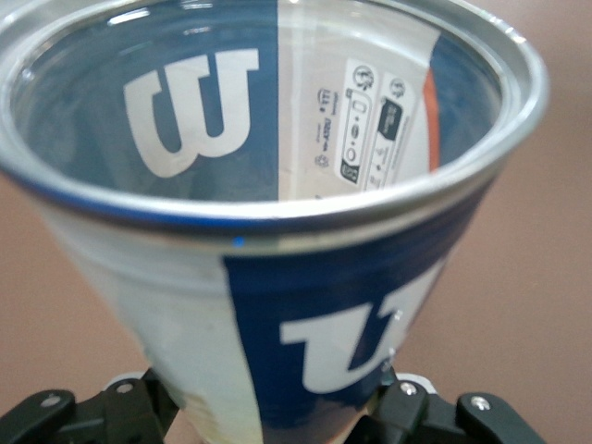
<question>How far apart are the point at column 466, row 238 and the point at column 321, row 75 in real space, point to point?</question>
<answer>around 205 mm</answer>
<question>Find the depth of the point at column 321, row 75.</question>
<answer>around 150 mm</answer>
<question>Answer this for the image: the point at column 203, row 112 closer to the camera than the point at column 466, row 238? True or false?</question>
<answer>true</answer>
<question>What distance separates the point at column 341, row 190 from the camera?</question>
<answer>around 171 mm</answer>
